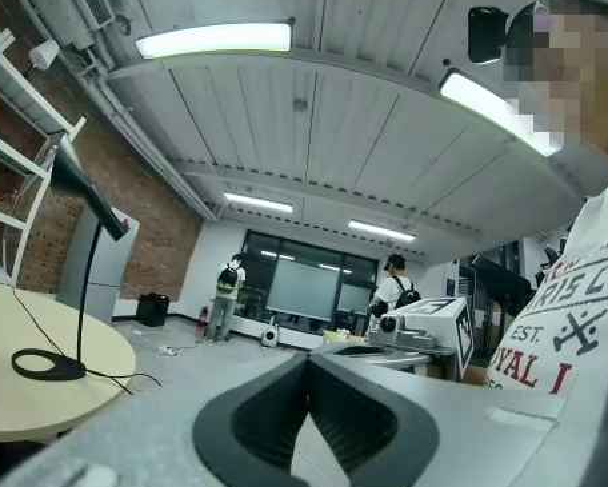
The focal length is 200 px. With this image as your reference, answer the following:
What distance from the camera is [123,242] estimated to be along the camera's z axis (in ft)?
6.069

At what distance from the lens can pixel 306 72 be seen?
1.426m

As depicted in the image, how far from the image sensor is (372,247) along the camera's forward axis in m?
4.633

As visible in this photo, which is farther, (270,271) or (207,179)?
(270,271)

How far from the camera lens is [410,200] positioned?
8.944ft

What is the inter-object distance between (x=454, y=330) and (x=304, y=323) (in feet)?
14.904

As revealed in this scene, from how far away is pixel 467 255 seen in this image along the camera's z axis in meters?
3.638

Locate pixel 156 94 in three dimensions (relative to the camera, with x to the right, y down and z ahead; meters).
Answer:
(-1.694, -1.767, 1.749)

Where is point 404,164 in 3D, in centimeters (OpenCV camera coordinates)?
(115.7, -92.1, 213.3)

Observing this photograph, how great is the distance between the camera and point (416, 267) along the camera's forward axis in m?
4.529

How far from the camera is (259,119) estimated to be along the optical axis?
202.6 centimetres

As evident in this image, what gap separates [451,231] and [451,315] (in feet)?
11.603

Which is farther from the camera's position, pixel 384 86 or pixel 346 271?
pixel 346 271

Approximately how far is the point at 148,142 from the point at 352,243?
4256 millimetres

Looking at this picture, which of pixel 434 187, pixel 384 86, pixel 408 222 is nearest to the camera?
pixel 384 86

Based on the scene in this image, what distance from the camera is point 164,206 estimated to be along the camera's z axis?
3198 mm

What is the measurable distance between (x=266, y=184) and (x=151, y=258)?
2421 mm

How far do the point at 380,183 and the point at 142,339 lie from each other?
3.974m

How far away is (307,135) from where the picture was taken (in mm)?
2127

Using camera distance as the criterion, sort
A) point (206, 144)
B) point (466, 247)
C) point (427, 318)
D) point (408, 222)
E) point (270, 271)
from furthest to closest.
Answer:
point (270, 271), point (466, 247), point (408, 222), point (206, 144), point (427, 318)

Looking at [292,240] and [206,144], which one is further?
[292,240]

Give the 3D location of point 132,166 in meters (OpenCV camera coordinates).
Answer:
(-2.437, -1.145, 2.298)

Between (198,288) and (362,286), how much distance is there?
3.870 m
